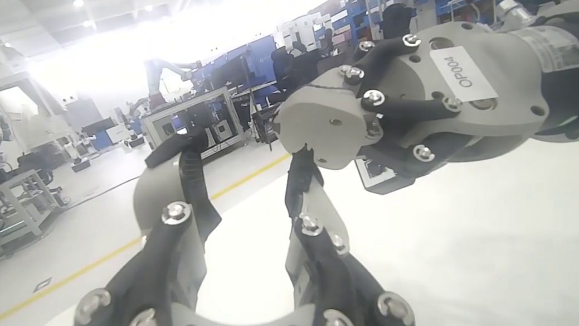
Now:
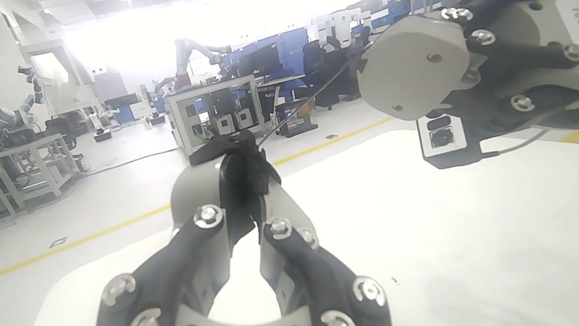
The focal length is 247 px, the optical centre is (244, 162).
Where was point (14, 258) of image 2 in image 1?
out of view
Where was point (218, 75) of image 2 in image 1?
[192, 90]
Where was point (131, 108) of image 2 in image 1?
[108, 132]
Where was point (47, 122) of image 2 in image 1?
[18, 159]
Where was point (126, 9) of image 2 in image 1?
[92, 35]
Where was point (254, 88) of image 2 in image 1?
[229, 99]
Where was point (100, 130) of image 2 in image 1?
[77, 159]
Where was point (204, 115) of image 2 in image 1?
[182, 132]
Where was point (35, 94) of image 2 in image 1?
[3, 131]
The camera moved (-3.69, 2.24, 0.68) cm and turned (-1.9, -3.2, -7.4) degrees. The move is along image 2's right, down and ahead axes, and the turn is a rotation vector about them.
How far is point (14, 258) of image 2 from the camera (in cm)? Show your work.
Match in image 1: out of view, so can't triangulate
Depth by eye ≈ 218.6 cm
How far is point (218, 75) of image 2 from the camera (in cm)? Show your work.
Match in image 1: (192, 90)
Lens distortion: small
Without the rotation = (192, 90) rotated by (1.9, 3.2, 7.4) degrees = (216, 76)
Disparity in x = 216 − 218 = -2 px, too small to triangulate
Depth by eye ≈ 405.4 cm
